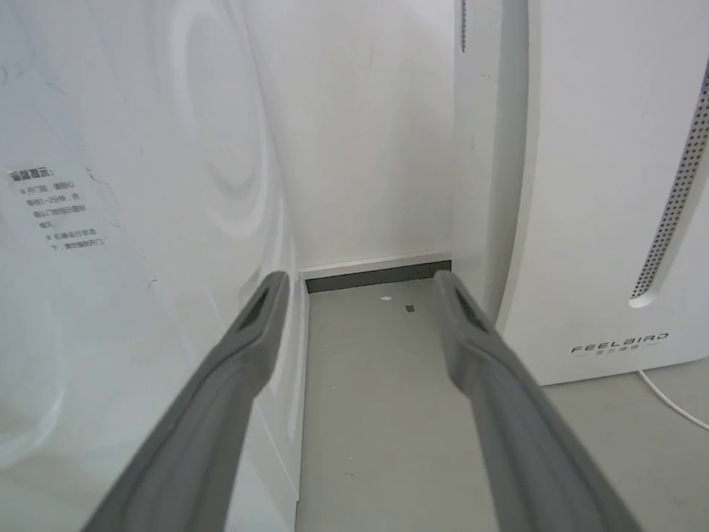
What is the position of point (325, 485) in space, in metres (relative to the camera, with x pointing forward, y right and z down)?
(0.511, -0.041, 0.311)

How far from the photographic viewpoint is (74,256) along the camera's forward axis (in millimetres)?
203

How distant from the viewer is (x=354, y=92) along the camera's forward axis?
64.3 centimetres

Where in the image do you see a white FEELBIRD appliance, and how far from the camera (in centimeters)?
[622,184], 36.9 centimeters

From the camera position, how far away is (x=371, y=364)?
67.8 centimetres

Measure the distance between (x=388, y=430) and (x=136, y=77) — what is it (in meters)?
0.55

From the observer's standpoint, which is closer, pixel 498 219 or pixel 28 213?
pixel 28 213

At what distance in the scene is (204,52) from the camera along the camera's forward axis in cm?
35.6

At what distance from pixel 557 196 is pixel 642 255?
0.509ft

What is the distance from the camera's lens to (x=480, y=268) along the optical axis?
1.664 ft

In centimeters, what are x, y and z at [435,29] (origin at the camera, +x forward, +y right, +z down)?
(59.7, 13.5, -39.6)

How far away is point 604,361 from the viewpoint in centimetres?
54.9

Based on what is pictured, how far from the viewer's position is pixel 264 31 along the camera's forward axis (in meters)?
0.58

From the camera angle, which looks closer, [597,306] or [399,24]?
[597,306]

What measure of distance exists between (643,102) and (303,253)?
0.64m

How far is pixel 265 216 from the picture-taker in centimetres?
52.1

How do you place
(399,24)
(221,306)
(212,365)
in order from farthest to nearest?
(399,24)
(221,306)
(212,365)

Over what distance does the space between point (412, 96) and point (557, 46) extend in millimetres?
374
